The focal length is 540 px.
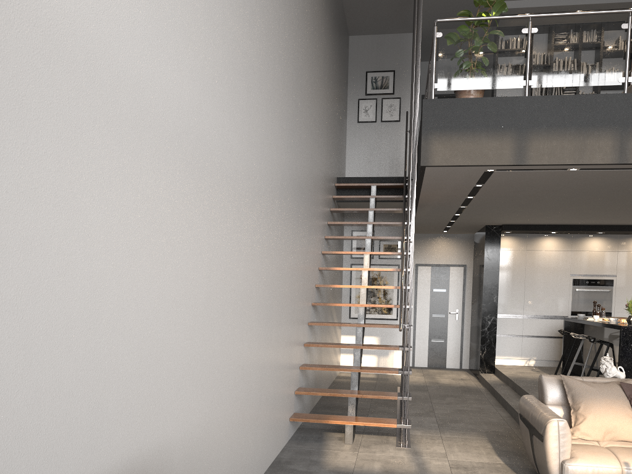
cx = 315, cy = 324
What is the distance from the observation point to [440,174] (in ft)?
17.5

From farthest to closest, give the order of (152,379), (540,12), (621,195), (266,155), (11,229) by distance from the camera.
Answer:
1. (540,12)
2. (621,195)
3. (266,155)
4. (152,379)
5. (11,229)

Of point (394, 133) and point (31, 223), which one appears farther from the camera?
point (394, 133)

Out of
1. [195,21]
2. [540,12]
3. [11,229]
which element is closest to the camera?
[11,229]

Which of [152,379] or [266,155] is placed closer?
[152,379]

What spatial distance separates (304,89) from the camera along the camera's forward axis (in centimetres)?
552

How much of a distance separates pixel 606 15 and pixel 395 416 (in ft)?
22.9

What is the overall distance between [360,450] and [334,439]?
0.41m

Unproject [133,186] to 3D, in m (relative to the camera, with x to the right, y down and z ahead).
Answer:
(-0.71, -0.53, 2.08)

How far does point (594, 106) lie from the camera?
186 inches

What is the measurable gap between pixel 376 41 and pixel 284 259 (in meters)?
6.46

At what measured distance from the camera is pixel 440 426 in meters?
6.03

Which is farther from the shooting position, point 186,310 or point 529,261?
point 529,261

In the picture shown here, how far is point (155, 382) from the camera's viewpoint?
2333 millimetres

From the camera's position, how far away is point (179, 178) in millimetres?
2519

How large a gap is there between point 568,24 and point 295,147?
2.64m

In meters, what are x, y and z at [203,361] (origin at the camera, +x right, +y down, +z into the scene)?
(-0.60, 0.20, 2.91)

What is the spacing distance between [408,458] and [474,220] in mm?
5014

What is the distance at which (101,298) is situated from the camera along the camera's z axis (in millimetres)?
1889

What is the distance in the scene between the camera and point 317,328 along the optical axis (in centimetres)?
694

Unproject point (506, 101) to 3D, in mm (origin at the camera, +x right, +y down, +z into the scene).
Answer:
(1702, -1997, 4829)

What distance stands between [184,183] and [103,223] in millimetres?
766

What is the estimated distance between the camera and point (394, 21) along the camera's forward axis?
29.4 feet
